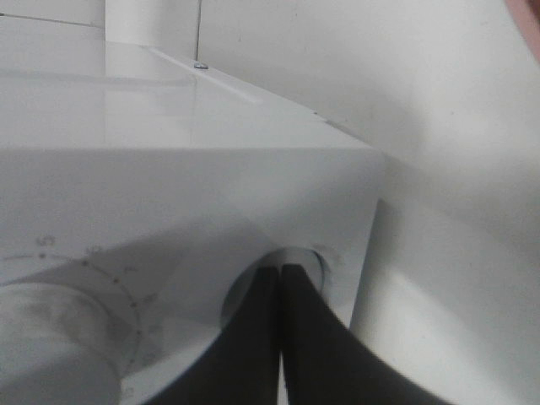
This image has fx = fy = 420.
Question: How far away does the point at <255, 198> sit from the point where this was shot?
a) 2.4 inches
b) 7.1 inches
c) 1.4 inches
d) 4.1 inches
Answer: d)

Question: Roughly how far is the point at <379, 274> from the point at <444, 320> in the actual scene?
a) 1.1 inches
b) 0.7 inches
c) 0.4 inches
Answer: a)

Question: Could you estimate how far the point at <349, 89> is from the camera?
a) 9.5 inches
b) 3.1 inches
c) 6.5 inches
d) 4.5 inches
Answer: c)

